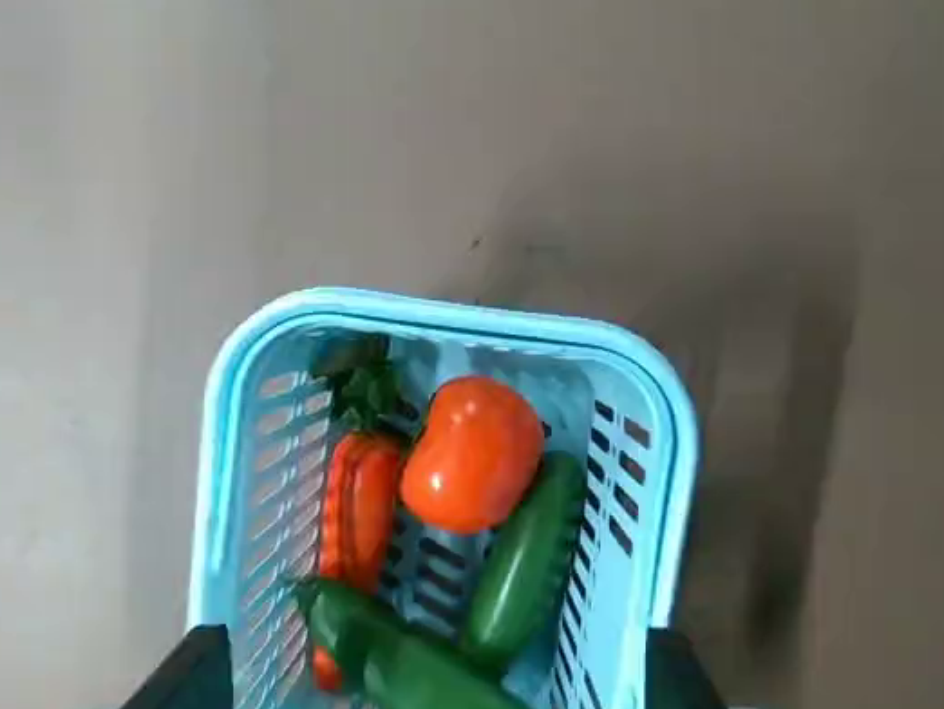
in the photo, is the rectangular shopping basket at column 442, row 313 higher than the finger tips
yes
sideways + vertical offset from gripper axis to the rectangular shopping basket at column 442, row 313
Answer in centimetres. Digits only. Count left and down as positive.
0.7, -6.9
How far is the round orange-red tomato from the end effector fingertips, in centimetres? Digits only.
20.4
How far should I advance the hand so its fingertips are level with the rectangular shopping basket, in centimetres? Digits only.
12.8
